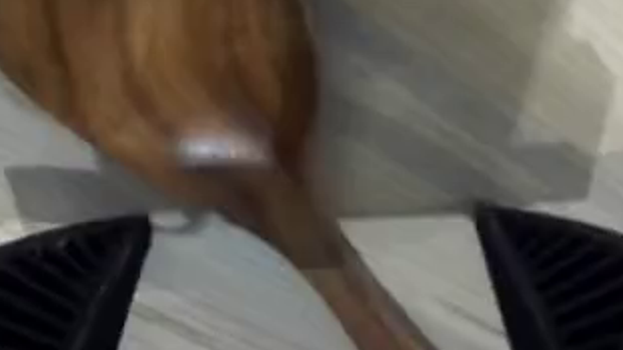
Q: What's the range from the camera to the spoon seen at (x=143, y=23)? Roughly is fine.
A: 162 mm
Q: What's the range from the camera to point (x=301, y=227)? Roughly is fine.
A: 195 mm
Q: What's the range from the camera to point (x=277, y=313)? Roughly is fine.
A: 228 mm
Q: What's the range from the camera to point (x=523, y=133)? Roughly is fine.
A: 193 mm
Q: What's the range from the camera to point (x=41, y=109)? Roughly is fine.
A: 184 mm
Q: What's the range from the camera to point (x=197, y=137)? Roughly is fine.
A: 175 mm
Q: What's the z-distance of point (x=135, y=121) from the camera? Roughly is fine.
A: 172 mm
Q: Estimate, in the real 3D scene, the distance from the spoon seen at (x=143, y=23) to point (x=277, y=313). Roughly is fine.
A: 105 mm
